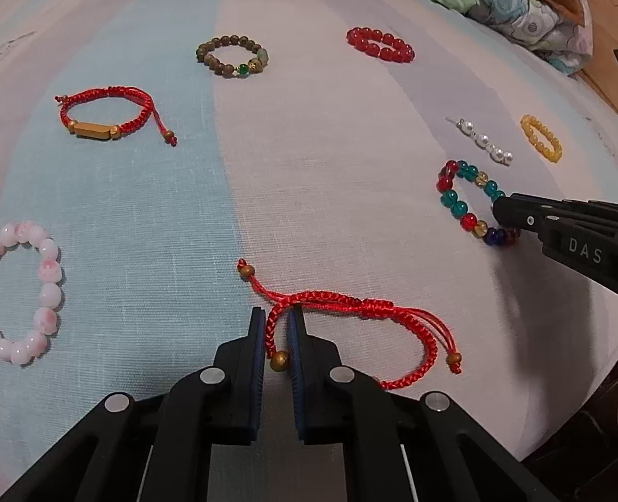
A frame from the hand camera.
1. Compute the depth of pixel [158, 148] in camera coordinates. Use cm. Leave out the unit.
14.9
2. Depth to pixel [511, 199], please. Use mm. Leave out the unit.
164
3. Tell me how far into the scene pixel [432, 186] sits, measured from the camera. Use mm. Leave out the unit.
175
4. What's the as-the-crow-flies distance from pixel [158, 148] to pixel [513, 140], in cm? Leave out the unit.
29.7
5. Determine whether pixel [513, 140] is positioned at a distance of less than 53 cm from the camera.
Yep.
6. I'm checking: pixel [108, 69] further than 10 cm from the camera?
Yep.
